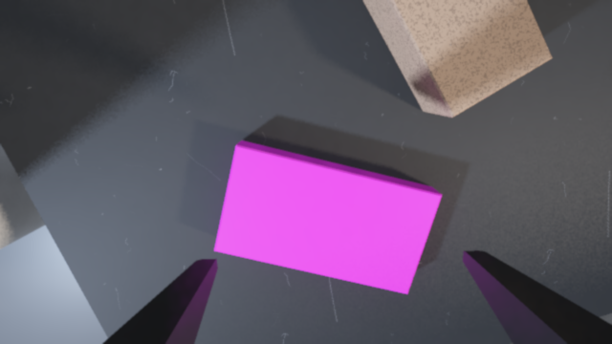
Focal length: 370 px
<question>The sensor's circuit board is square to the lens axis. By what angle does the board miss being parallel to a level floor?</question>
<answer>About 13 deg</answer>
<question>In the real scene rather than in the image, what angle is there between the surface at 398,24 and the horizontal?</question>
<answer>About 89 deg</answer>
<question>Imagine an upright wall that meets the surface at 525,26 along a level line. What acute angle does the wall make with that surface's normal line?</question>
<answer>About 0 deg</answer>
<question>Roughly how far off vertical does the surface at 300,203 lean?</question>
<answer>About 90 deg</answer>
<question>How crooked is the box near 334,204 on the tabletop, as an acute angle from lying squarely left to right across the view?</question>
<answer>About 14 deg</answer>
